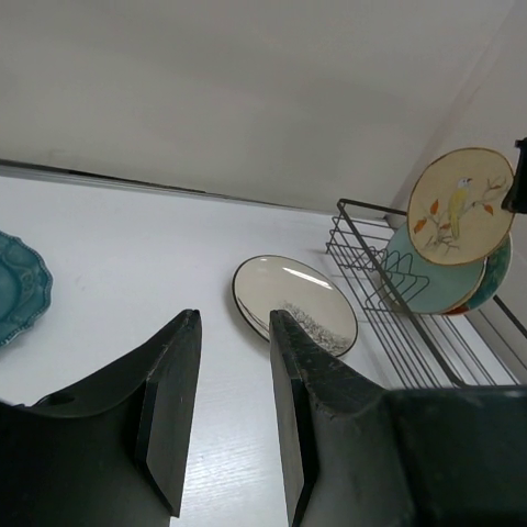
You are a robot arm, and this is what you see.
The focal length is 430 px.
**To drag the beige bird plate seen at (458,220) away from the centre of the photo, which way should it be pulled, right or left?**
right

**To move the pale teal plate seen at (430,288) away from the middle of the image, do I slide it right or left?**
right

